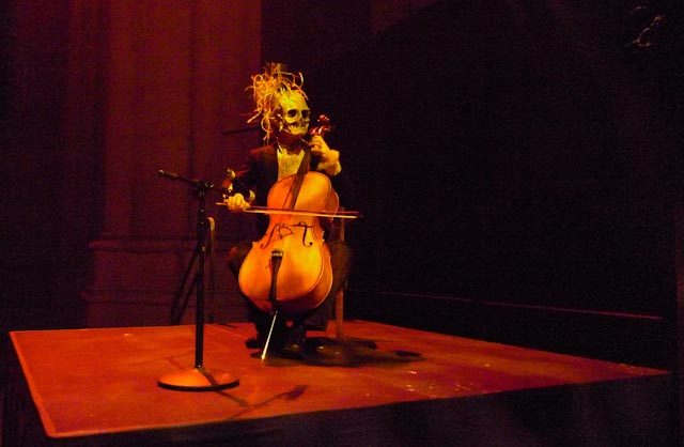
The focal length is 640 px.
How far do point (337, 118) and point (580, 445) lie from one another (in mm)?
3739

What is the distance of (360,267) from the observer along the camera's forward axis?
5.39m

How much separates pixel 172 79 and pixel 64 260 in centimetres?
302

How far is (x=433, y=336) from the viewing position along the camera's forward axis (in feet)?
13.9

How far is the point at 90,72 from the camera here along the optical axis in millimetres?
7492

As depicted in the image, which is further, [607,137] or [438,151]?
[438,151]

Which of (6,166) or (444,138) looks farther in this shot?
(6,166)

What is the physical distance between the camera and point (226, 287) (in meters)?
5.62

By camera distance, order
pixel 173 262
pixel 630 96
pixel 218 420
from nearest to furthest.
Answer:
pixel 218 420 → pixel 630 96 → pixel 173 262

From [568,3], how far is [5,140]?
6.25 meters

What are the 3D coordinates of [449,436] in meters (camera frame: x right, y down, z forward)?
(0.38, 0.76, 2.29)

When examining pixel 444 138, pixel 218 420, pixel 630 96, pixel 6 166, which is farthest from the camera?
pixel 6 166

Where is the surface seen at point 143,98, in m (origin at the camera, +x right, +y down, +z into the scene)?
(-1.71, -1.07, 5.54)

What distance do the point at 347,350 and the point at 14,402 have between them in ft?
5.44

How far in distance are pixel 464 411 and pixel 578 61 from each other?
2079mm

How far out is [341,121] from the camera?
5.62 metres

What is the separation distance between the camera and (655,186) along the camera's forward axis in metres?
3.12

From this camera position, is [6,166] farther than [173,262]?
Yes

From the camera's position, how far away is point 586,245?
11.4 ft

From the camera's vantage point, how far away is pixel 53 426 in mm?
1862

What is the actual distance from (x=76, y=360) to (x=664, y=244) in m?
2.88

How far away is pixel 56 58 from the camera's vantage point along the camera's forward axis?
300 inches

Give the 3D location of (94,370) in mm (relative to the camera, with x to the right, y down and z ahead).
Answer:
(-1096, 651, 2846)
